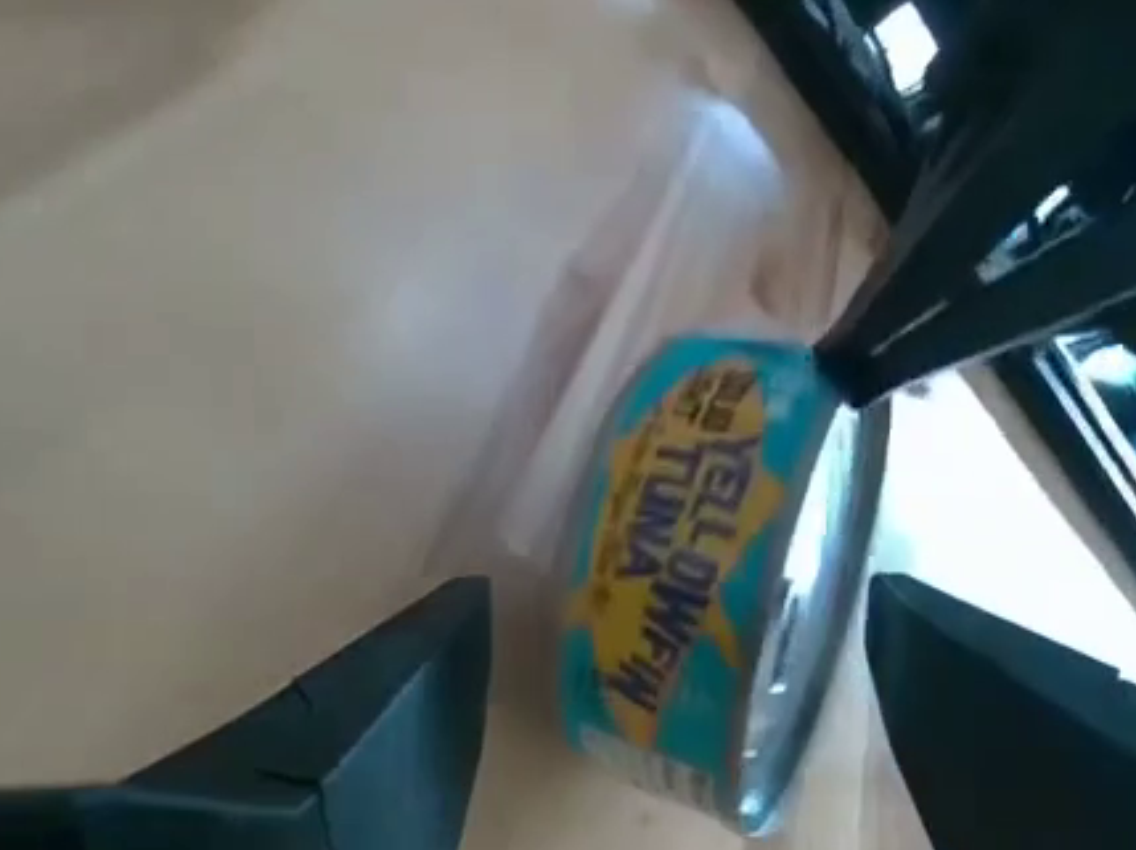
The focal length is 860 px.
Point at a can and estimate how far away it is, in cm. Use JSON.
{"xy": [732, 483], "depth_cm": 12.2}
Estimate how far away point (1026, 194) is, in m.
0.12
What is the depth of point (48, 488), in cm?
11.3
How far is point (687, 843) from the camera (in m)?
0.18
